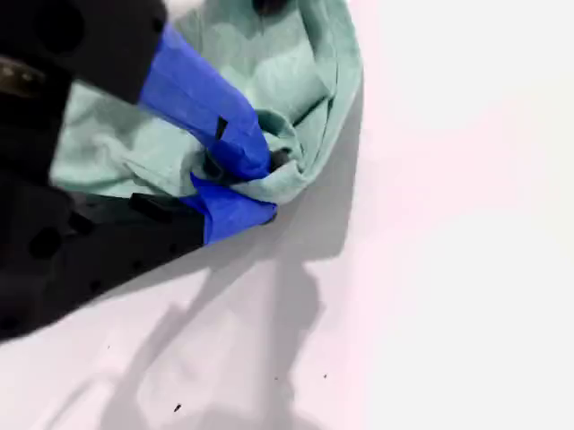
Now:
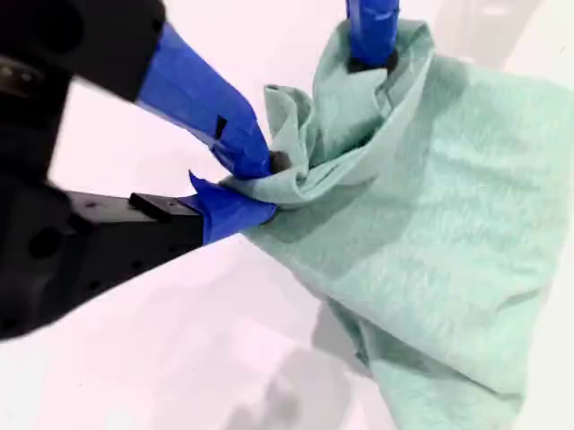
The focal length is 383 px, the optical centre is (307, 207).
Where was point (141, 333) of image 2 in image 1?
out of view
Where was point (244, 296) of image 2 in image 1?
out of view
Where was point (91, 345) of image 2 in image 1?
out of view
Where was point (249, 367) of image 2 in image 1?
out of view
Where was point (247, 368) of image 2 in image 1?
out of view
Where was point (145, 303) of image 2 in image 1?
out of view
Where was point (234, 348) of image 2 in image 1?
out of view
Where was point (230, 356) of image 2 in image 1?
out of view
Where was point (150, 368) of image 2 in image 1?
out of view
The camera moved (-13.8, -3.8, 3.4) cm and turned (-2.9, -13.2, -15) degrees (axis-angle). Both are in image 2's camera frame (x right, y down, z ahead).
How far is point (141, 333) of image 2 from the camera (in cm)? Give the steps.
In image 1: out of view, so can't triangulate
Estimated depth ≈ 26.4 cm
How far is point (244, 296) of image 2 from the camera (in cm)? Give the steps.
In image 1: out of view, so can't triangulate
Estimated depth ≈ 23.5 cm
